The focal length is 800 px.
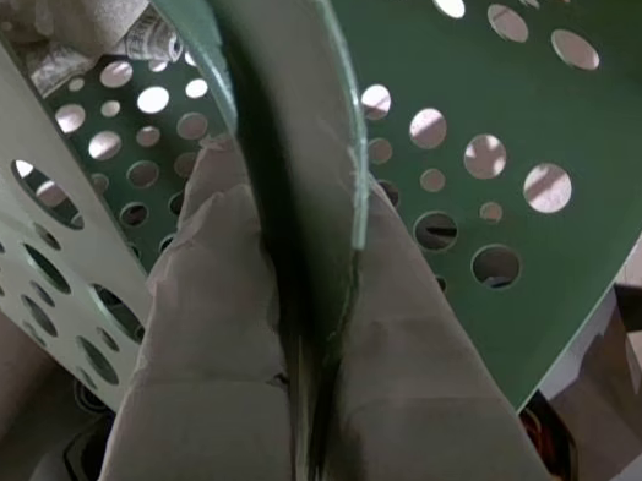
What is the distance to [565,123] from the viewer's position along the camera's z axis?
28.8 centimetres

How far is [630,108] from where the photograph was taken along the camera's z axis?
0.278m

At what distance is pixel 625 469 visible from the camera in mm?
651

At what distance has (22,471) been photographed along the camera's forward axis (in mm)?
531

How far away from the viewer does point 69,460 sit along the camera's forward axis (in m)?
0.395

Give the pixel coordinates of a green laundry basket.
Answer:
(531, 53)
